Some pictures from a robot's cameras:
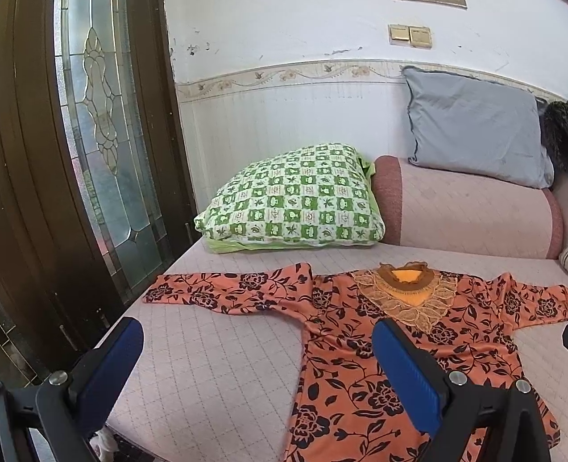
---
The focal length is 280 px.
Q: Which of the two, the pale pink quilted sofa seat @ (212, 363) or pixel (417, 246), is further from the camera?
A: pixel (417, 246)
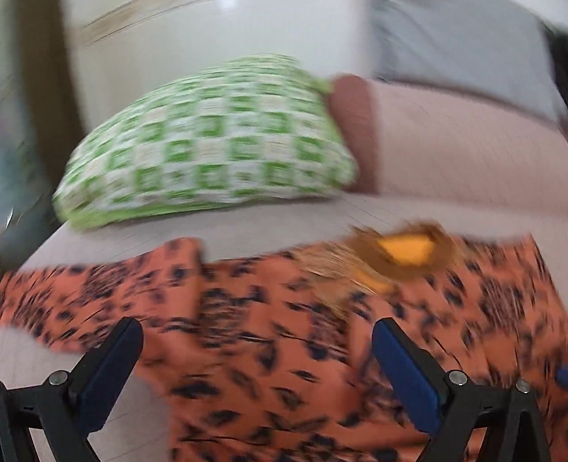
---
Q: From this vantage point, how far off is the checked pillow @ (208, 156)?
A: 370 mm
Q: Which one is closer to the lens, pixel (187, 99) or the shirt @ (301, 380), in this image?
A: the shirt @ (301, 380)
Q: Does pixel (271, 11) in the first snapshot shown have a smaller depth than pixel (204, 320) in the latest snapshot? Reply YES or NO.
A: NO
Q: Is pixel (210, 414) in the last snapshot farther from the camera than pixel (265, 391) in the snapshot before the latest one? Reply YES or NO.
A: NO
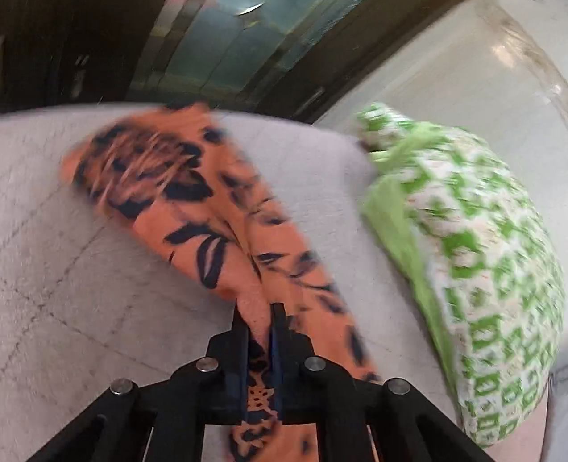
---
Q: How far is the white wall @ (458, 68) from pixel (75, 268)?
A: 918 mm
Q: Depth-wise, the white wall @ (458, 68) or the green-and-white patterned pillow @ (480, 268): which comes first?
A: the green-and-white patterned pillow
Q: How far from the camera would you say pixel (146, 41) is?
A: 354 mm
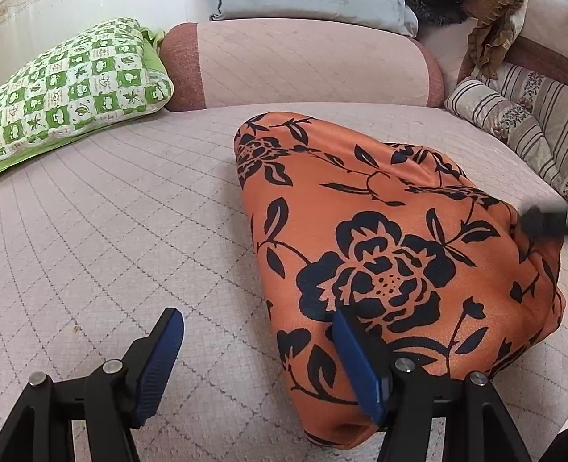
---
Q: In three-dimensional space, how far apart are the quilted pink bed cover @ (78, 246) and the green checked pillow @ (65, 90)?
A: 351 mm
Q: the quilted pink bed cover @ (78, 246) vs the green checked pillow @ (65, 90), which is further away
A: the green checked pillow
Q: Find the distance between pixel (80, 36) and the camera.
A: 368 mm
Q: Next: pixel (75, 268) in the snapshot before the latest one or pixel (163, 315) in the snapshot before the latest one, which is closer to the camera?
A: pixel (75, 268) in the snapshot before the latest one
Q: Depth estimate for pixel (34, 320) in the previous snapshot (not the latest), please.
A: 69 mm
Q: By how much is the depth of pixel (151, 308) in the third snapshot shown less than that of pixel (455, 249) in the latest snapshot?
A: 24 mm
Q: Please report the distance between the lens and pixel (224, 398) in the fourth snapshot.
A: 127 mm
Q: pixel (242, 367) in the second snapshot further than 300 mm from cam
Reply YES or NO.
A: NO
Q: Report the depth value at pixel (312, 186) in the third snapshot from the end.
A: 410 mm
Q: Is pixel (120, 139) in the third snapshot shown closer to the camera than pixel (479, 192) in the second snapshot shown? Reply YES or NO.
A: YES
